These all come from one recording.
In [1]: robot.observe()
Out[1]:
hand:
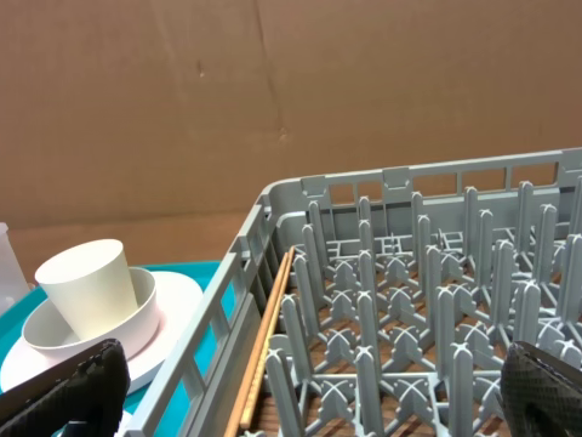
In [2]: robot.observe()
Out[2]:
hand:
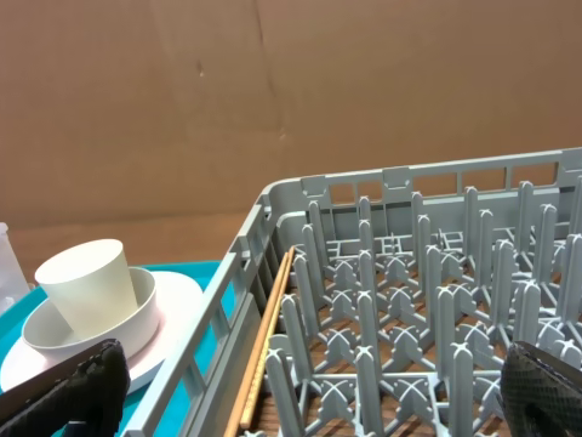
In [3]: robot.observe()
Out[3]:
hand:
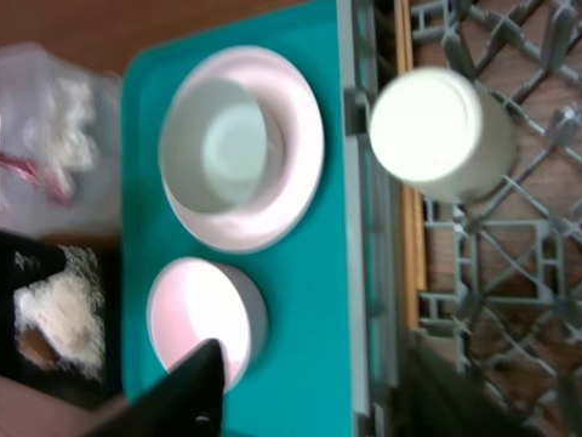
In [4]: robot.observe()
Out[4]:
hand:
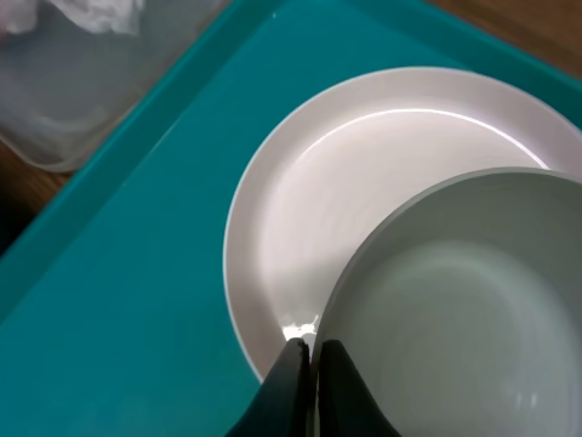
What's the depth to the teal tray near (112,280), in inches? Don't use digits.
eight inches
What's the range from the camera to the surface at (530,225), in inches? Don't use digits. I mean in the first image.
fifteen inches
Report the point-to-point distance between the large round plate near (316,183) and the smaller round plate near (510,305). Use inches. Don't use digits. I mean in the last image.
four inches
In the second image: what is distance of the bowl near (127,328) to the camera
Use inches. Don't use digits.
fourteen inches
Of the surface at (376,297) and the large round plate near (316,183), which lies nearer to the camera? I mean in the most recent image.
the surface at (376,297)
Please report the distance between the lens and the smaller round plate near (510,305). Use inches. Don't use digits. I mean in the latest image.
five inches
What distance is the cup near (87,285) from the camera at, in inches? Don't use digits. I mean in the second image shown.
fourteen inches
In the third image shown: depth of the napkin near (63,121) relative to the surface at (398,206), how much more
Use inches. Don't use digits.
eight inches
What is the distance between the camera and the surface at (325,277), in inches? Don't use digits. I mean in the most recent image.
eight inches
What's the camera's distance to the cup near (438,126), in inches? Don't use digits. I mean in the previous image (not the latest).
seven inches
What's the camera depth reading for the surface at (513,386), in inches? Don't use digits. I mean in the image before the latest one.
ten inches
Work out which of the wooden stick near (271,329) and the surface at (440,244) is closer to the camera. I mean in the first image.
the wooden stick near (271,329)
